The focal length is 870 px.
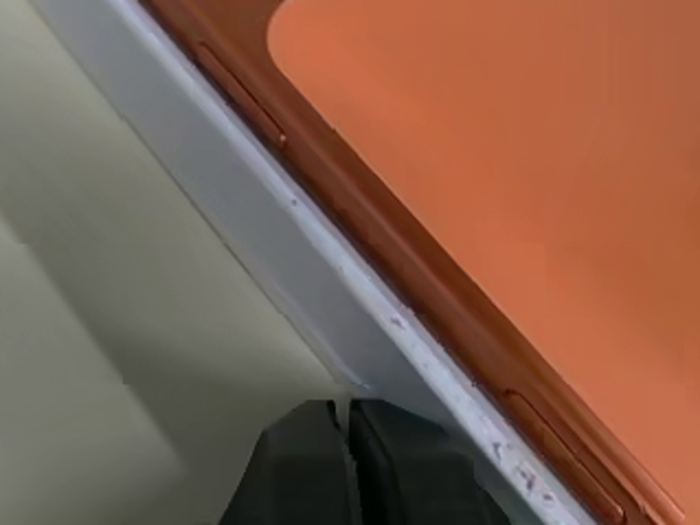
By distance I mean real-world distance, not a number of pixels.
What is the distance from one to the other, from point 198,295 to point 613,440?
5.2 centimetres

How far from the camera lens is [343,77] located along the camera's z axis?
0.099 metres

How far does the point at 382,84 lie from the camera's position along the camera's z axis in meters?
0.100

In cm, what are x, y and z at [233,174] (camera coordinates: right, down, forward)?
(-1.3, -1.0, 10.0)

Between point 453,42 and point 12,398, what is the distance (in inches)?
2.58

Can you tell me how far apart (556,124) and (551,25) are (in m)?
0.016

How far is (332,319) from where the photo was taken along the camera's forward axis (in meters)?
0.098

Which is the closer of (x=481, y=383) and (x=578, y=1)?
(x=481, y=383)

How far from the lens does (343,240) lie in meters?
0.093

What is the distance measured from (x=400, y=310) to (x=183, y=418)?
0.096ft

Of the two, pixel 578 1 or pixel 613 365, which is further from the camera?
pixel 578 1

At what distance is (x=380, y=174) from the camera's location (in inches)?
3.66

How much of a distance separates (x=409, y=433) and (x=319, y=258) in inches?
0.83

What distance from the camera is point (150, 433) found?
3.83 inches

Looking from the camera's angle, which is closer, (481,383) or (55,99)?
(481,383)

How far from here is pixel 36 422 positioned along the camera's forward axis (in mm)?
95

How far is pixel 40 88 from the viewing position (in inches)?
4.64

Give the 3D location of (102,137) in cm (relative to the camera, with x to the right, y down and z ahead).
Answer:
(-3.3, -1.7, 11.6)

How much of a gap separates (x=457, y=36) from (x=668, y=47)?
2.8 cm

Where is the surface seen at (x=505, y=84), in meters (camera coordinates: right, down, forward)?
(0.018, -0.020, 0.104)

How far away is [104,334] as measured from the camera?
0.102m
